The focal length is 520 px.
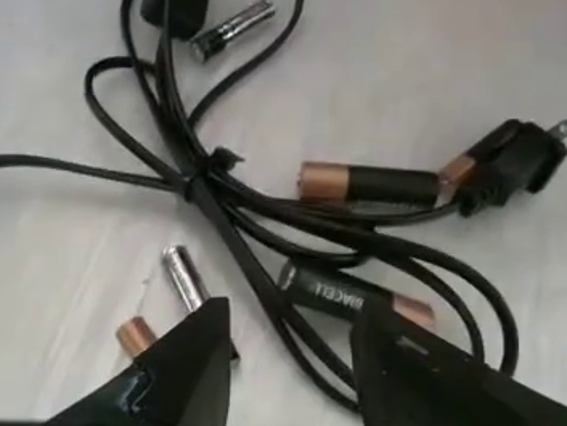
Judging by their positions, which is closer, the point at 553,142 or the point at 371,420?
the point at 371,420

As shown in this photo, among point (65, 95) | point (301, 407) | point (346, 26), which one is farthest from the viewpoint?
point (346, 26)

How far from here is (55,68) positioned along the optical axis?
0.706 ft

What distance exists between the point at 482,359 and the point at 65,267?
0.451 ft

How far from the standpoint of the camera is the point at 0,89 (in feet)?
0.677

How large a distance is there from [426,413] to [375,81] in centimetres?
17.7

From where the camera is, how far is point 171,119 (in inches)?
7.57

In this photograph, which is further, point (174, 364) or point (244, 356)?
point (244, 356)

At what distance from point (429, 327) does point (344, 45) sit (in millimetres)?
133

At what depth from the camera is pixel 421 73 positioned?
23.2 centimetres

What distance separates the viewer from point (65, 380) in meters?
0.150

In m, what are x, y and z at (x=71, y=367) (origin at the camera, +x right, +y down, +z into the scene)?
(-0.065, 0.048, 0.153)

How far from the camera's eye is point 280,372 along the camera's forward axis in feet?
0.523

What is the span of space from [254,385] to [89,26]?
174mm

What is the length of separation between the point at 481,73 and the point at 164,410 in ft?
0.716

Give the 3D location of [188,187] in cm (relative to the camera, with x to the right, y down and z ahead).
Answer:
(-3.3, -0.9, 17.6)

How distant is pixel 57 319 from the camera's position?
0.524 feet

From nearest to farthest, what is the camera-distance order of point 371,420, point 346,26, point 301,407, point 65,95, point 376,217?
1. point 371,420
2. point 301,407
3. point 376,217
4. point 65,95
5. point 346,26

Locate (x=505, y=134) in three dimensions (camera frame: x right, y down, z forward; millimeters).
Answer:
(81, -29, 201)

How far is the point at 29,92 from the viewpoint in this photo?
0.679 ft

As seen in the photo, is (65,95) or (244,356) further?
(65,95)

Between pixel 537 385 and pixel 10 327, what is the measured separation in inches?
6.55

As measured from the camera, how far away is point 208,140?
0.662 feet
